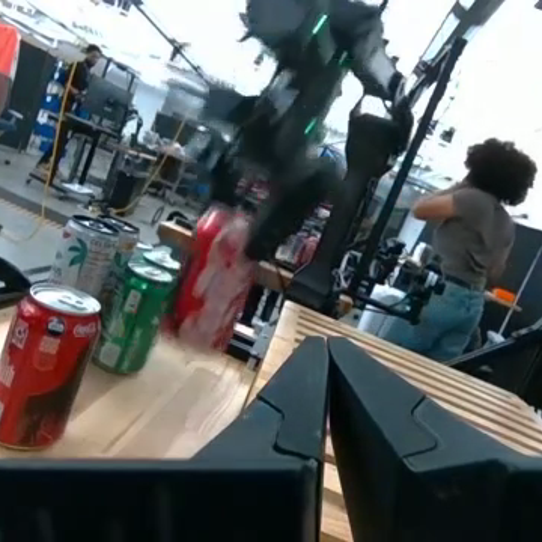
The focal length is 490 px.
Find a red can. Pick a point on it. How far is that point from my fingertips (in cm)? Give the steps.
Where the fingertips would meet: pixel (330, 360), depth ≈ 11.0 cm
Red can: pixel (56, 324), depth ≈ 37.8 cm
Forward = object depth - fingertip depth = 37.8 - 11.0 = 26.8 cm
Right of the fingertips ≈ -18.8 cm
Down from the fingertips ≈ 1.9 cm
Total distance = √(forward² + right² + down²) = √(26.8² + (-18.8)² + 1.9²) = 32.8 cm
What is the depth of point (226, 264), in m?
0.448
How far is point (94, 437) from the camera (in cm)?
44.9
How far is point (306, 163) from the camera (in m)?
0.422
